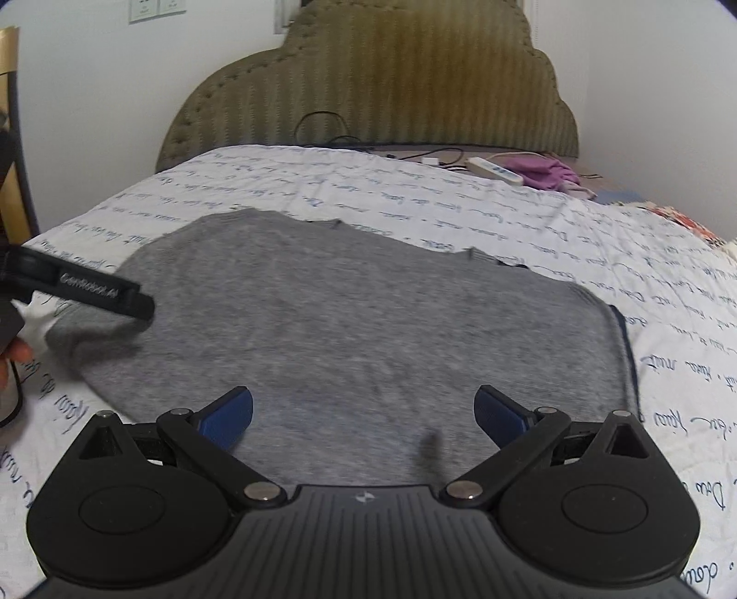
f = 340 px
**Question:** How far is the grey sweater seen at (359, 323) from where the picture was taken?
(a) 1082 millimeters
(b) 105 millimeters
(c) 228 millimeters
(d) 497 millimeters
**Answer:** c

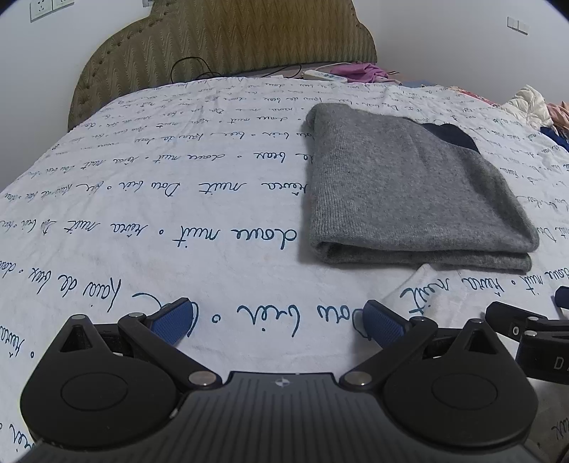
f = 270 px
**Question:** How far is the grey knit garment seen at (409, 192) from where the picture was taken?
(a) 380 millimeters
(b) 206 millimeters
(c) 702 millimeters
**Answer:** b

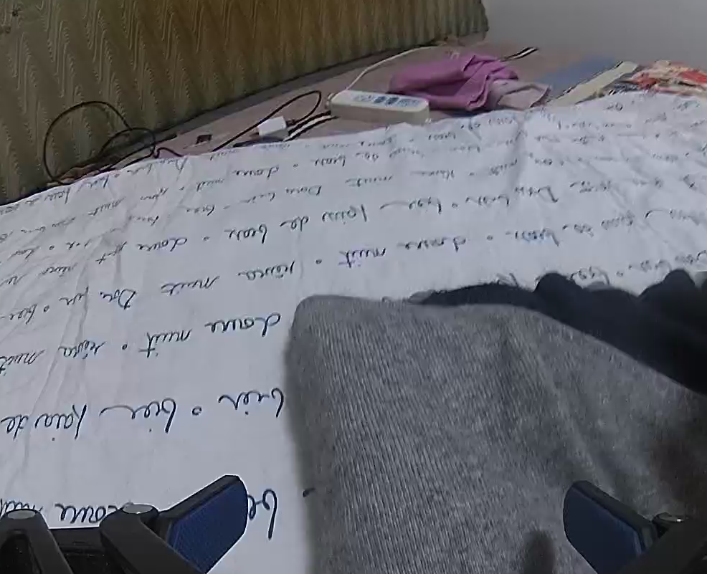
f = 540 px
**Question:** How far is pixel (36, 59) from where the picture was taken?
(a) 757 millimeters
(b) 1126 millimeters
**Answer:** a

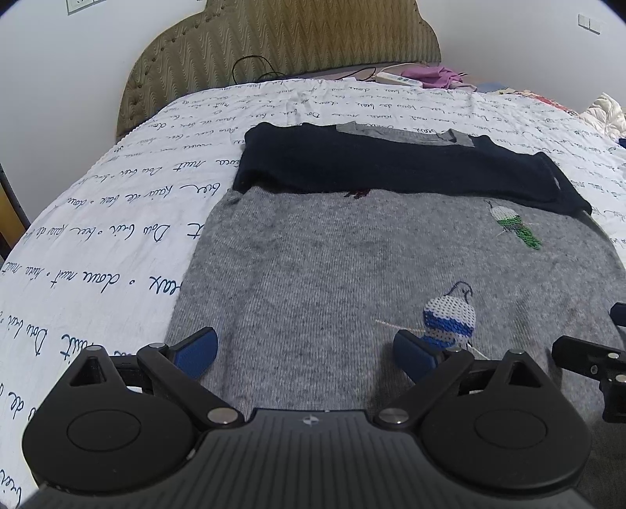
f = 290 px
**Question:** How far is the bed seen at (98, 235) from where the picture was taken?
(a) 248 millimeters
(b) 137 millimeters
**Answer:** a

